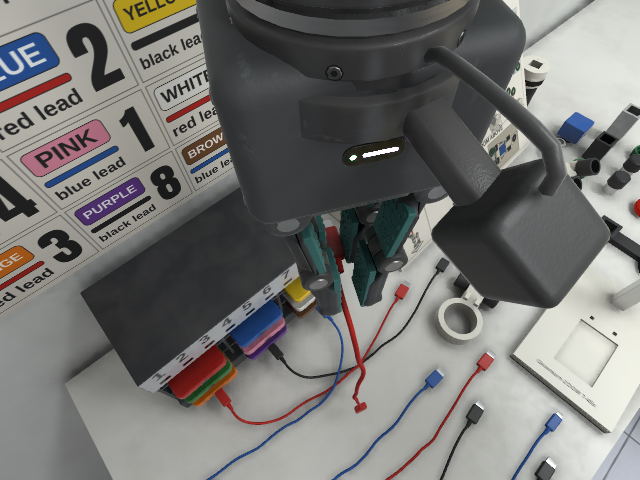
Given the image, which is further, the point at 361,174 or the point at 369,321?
the point at 369,321

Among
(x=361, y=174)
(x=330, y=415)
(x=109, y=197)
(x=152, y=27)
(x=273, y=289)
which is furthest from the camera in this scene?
(x=330, y=415)

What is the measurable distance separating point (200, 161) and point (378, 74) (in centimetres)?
44.3

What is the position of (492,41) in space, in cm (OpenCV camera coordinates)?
(4.1, -4.7, 9.2)

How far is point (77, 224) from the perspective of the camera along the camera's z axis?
429mm

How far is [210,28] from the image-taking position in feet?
0.32

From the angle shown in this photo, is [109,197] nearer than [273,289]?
Yes

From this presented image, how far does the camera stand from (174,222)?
1.761ft

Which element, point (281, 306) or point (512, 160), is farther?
point (512, 160)

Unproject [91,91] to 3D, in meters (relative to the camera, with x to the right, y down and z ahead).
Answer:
(-0.206, -0.134, 0.347)

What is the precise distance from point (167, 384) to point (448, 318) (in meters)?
0.43

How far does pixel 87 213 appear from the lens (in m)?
0.43

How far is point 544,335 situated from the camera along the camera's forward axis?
23.30 inches

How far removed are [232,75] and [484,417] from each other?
604 millimetres

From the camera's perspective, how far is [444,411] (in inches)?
21.85

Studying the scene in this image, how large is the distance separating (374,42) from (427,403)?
0.57 m

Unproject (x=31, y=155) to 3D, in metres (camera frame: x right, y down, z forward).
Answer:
(-0.261, -0.076, 0.348)

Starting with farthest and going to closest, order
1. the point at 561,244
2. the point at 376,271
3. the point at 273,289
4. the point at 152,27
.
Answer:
the point at 273,289 > the point at 152,27 > the point at 376,271 > the point at 561,244

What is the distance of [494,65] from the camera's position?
0.10 meters

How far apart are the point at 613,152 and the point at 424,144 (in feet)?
3.05

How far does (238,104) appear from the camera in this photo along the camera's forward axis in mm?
88

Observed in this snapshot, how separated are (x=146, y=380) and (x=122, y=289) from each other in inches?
4.76

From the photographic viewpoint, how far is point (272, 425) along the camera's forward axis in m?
0.55
